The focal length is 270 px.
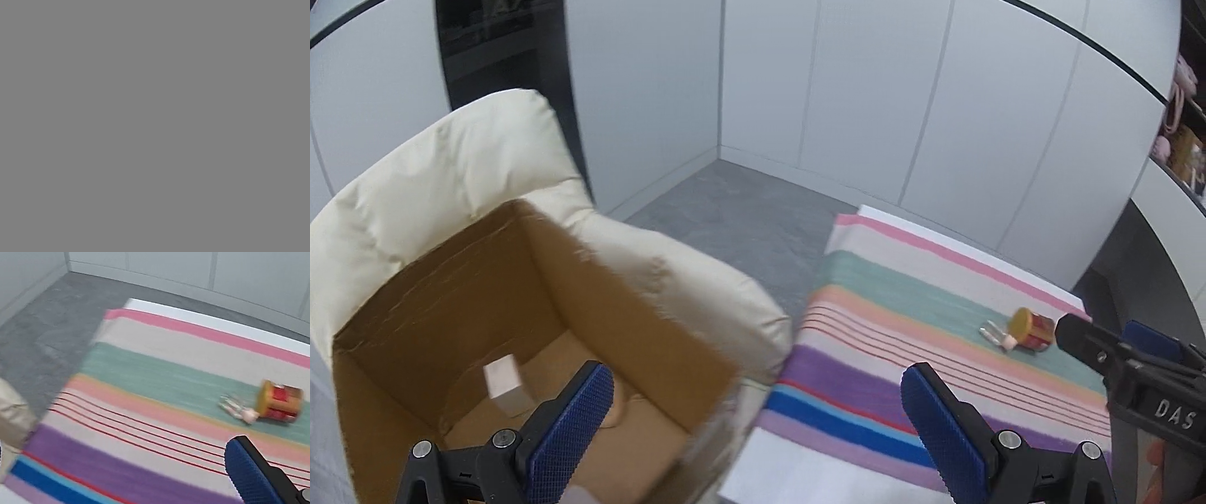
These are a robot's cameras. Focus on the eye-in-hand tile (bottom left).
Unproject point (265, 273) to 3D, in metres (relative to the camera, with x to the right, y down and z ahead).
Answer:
(0.519, -0.457, 1.092)

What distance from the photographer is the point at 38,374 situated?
1035mm

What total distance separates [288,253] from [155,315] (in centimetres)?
82.1

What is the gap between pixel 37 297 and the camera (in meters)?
1.388

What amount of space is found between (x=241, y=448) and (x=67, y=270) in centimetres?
172.1

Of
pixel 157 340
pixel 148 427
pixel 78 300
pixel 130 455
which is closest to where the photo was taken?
pixel 130 455

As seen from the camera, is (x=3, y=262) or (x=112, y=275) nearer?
(x=3, y=262)

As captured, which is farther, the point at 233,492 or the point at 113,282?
the point at 113,282

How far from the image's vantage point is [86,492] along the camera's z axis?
0.322 m

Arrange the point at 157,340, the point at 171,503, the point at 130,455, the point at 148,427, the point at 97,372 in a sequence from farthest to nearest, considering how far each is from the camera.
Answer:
the point at 157,340, the point at 97,372, the point at 148,427, the point at 130,455, the point at 171,503

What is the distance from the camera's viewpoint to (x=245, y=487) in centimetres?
9.4

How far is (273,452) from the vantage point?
365 millimetres

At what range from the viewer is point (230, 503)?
1.048 ft

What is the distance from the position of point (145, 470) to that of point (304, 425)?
0.266 meters

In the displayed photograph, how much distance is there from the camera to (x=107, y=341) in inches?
19.75

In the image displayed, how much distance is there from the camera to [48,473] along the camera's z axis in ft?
1.094

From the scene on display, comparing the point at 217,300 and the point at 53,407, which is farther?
the point at 217,300

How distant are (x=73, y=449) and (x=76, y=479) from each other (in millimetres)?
45

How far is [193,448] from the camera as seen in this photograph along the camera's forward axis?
1.214 ft

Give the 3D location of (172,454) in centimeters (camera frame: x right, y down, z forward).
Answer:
(2.6, 10.6, 36.3)

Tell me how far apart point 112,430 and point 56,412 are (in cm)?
9.2

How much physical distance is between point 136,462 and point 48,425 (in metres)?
0.143

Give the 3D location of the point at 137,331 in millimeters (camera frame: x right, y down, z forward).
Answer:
(-34, -90, 520)
